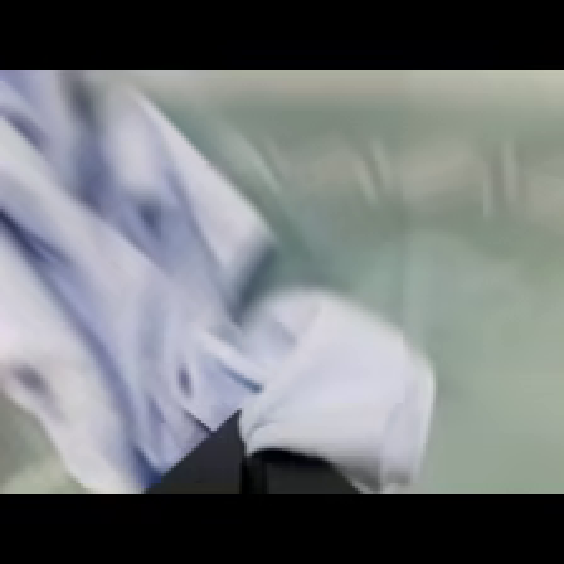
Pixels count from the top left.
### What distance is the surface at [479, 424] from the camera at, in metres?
0.202 metres

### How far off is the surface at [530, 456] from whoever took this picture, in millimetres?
195 millimetres

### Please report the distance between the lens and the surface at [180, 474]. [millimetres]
141 millimetres

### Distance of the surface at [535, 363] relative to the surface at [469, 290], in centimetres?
3.1 centimetres

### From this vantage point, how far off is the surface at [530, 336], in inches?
7.2 inches

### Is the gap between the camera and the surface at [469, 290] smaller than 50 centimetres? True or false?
true

